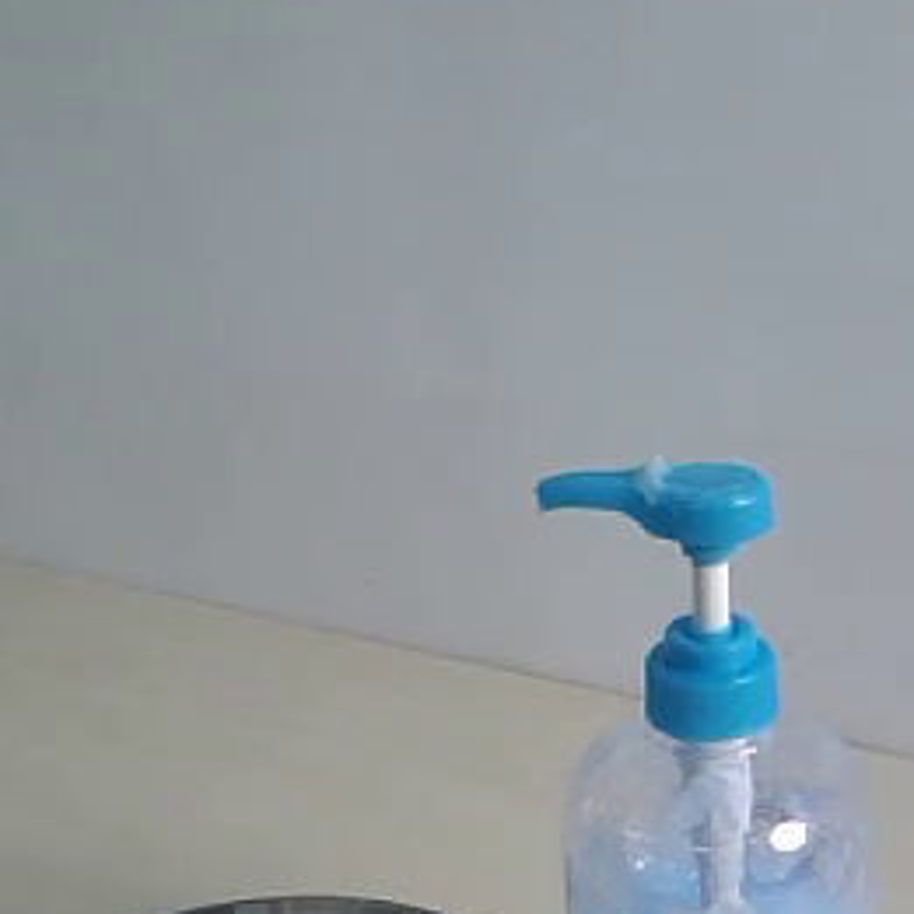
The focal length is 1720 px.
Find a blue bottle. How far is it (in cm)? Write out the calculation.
Position in the image: (723, 852)
Edge pixels: (568, 860), (865, 840)
Apparent size = sqrt((865 - 568)^2 + (860 - 840)^2) = 298 px
Actual size: about 8.0 cm
Depth = focal length * actual size / apparent size = 1720 * 8.0 / 298 = 46.2 cm
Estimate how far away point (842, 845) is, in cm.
46.0
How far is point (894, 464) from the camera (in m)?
0.744
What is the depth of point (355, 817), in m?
0.790
